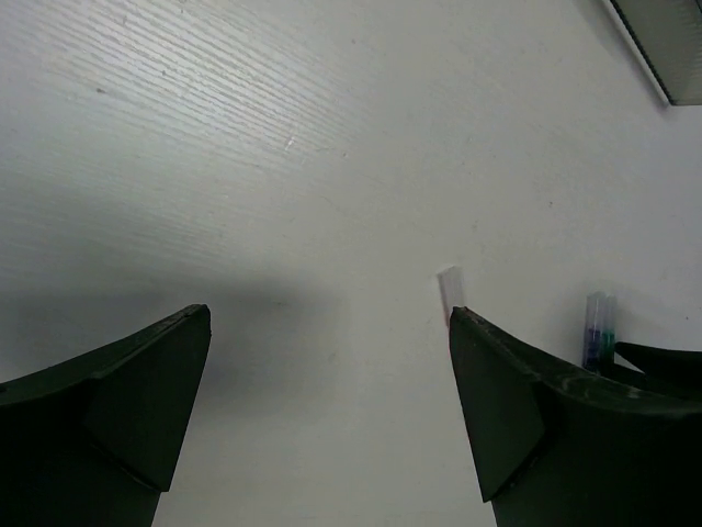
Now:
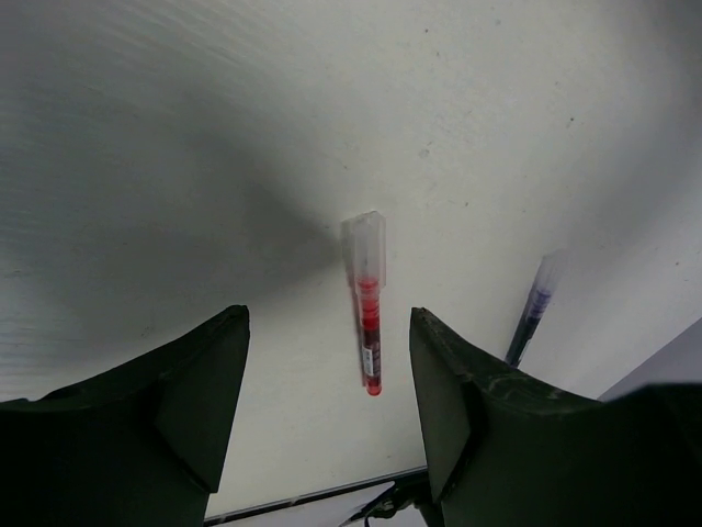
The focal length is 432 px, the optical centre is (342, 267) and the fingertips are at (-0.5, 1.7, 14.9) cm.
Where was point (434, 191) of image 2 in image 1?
[485, 251]
